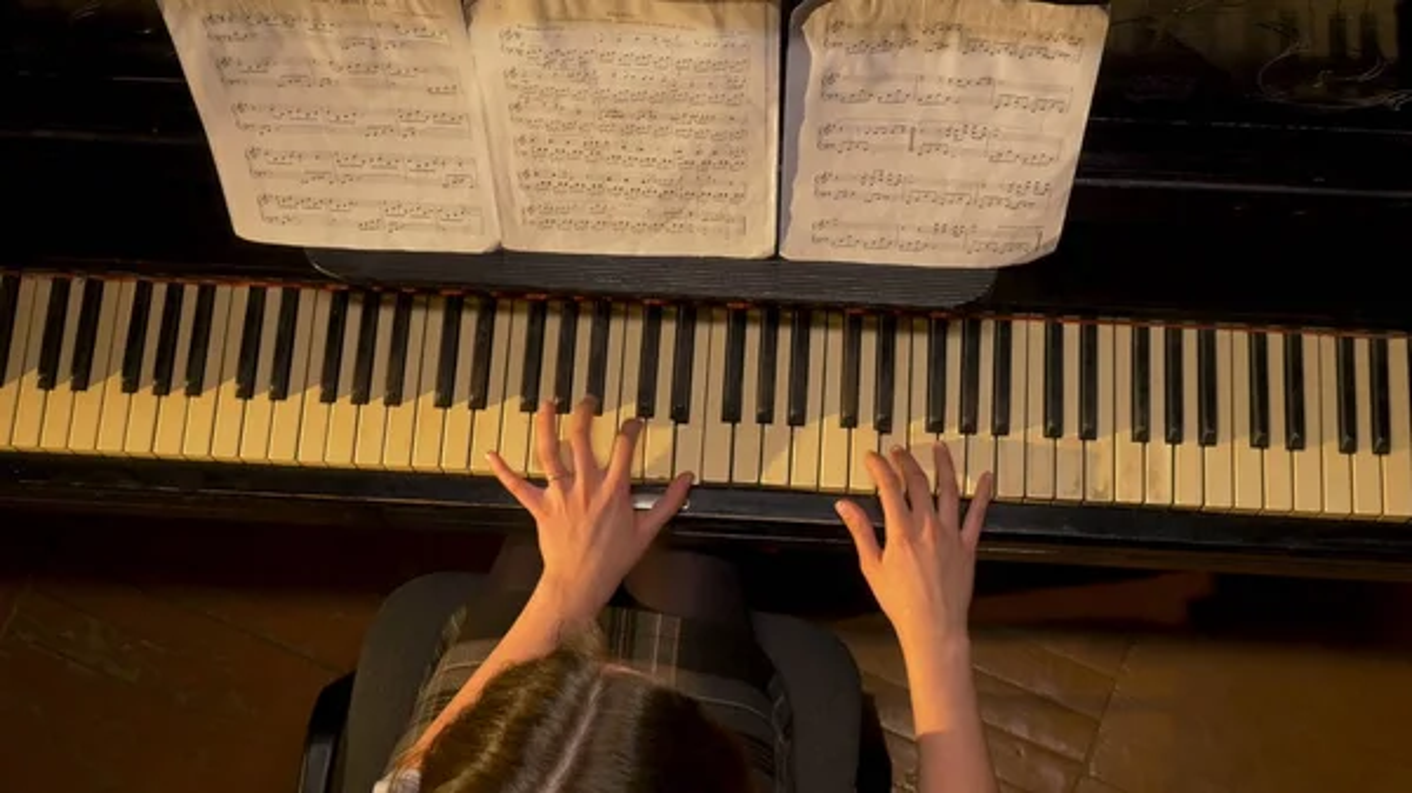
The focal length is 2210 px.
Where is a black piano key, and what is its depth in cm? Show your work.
Position in the image: (683, 365)
Edges: (678, 422), (688, 307)
Size in the image = √((688 - 678)² + (422 - 307)²) = 115 px
Actual size ≈ 9.5 cm
Distance = focal length × actual size / size in the image = 2210 × 9.5 / 115 = 182.6 cm
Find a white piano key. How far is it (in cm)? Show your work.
Position in the image: (1123, 424)
Edges: (1121, 325), (1130, 502)
Size in the image = √((1130 - 1121)² + (502 - 325)²) = 177 px
Actual size ≈ 14.4 cm
Distance = focal length × actual size / size in the image = 2210 × 14.4 / 177 = 179.8 cm
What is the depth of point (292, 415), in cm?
181.6
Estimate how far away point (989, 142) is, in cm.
160.2
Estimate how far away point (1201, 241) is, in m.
1.739
